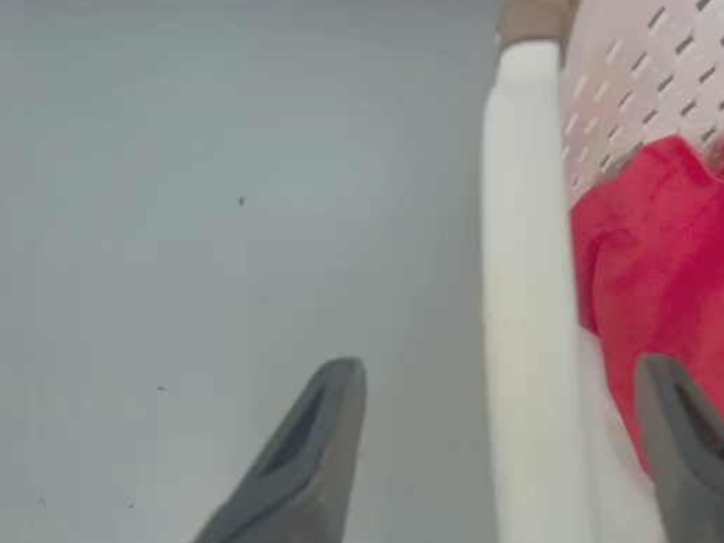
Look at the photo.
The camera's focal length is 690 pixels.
How far does the camera sit from pixel (240, 342)?
232 mm
Between pixel (240, 342) and pixel (172, 535), what's the distance?
62 mm
How far away from the viewer does pixel (96, 289) sit?
241 mm
How far apart, point to point, are pixel (392, 186) and pixel (285, 94)?
50 mm
How far does the camera sit from pixel (285, 94)?
246 mm
I want to know how far pixel (172, 535) is from the camera.
223 mm
Distance between pixel (96, 289) and pixel (230, 45) please
94 mm
